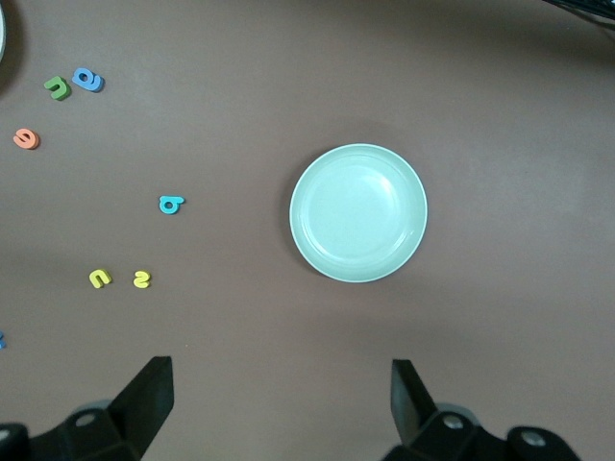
how far away is the surface at (469, 97) from the camera in this shot
Options: 21.2 inches | 9.9 inches | 30.9 inches | 14.5 inches
21.2 inches

How much distance separates the camera from the surface at (184, 206)?
Options: 11.5 inches | 37.9 inches | 20.9 inches
20.9 inches

For this photo, is the surface at (240, 193) or the surface at (413, 386) closer to the camera?
Options: the surface at (240, 193) | the surface at (413, 386)
the surface at (413, 386)

What depth would a depth sensor at the camera report for the surface at (553, 212)?
Options: 11.5 inches | 22.7 inches
22.7 inches

